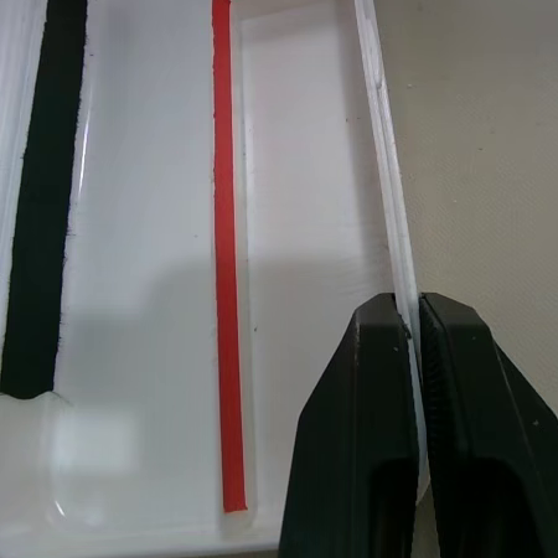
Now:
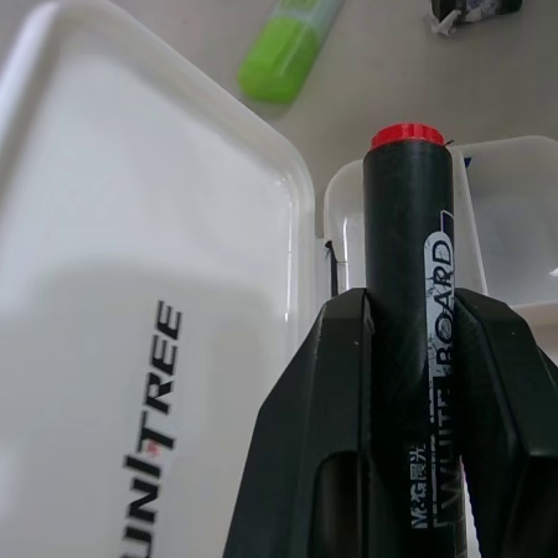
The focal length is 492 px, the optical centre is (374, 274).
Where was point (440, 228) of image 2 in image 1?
moved
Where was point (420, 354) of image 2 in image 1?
moved
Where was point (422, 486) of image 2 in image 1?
moved
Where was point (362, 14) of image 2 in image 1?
out of view
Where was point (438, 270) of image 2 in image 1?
moved
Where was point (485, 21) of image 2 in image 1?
out of view
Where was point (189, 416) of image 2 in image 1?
out of view
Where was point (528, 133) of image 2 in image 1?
out of view
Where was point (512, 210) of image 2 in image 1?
out of view
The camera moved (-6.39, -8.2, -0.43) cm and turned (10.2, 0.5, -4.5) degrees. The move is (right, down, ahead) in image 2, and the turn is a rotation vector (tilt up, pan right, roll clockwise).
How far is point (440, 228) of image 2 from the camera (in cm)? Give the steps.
Same point in image 1: it moved, so can't triangulate
Estimated depth ≈ 9.1 cm
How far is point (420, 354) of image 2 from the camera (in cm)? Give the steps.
Same point in image 1: it moved, so can't triangulate
Estimated depth ≈ 8.3 cm
